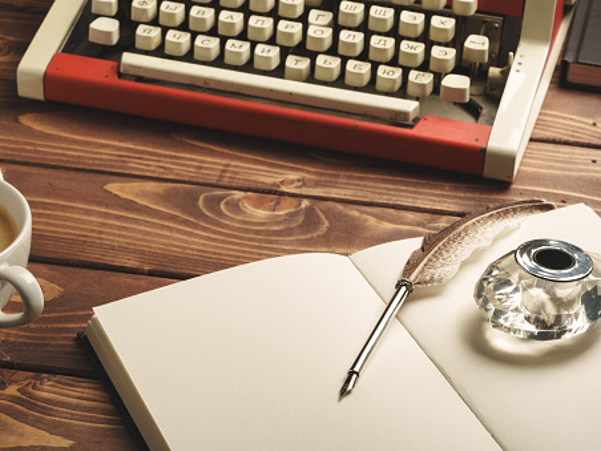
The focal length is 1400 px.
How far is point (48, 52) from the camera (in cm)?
99.1
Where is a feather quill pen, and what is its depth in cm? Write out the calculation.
Pixel: (444, 264)
Opposite edges: (341, 389), (537, 200)
Size in pixels = √((537 − 341)² + (389 − 200)²) = 272 px
Actual size ≈ 15.7 cm
Distance from the camera = focal length × actual size ÷ size in pixels = 1400 × 15.7 ÷ 272 = 80.8 cm
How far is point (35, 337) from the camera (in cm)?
78.6
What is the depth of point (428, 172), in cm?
93.3
